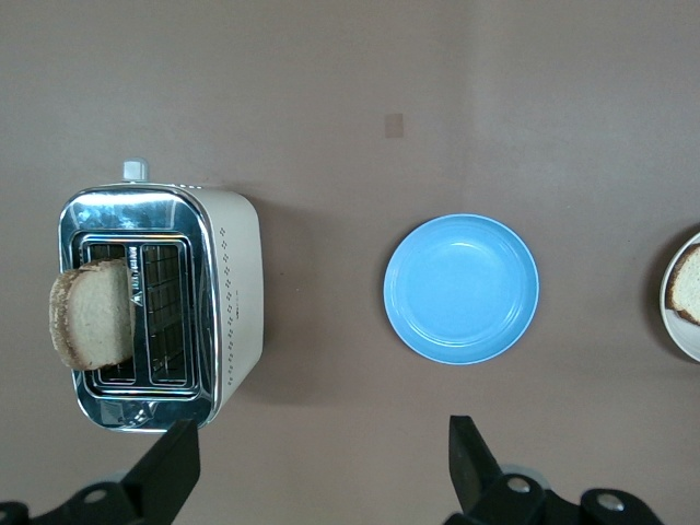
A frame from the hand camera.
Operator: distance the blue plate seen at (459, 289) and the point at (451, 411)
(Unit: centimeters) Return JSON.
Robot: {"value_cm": 17.6}
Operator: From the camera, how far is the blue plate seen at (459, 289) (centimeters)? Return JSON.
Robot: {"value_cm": 56.0}
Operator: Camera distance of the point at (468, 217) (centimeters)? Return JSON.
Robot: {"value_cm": 53.4}
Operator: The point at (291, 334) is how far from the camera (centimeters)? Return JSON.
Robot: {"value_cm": 58.7}
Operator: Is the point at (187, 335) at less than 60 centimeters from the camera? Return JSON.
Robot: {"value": true}
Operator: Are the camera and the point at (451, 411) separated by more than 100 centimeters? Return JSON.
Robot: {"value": false}
